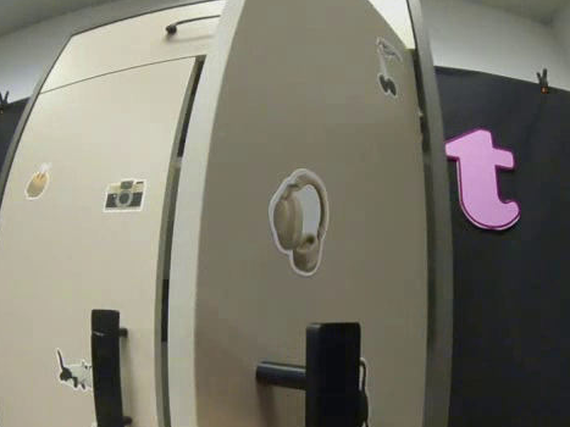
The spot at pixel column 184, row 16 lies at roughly 503 millimeters from the camera.
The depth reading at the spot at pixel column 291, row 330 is 181 millimeters.
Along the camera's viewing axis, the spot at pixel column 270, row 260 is 184 millimeters out.
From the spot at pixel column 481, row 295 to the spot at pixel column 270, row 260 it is 826 millimeters.
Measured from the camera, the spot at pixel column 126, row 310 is 340 millimeters away.
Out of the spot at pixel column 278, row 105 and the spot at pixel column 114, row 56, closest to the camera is the spot at pixel column 278, row 105.
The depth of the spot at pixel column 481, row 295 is 833 millimeters.
